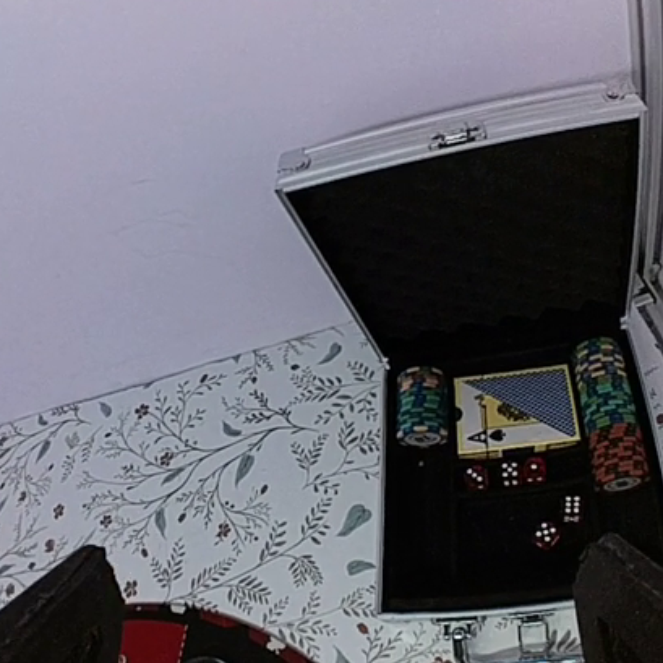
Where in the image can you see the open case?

(x=501, y=235)

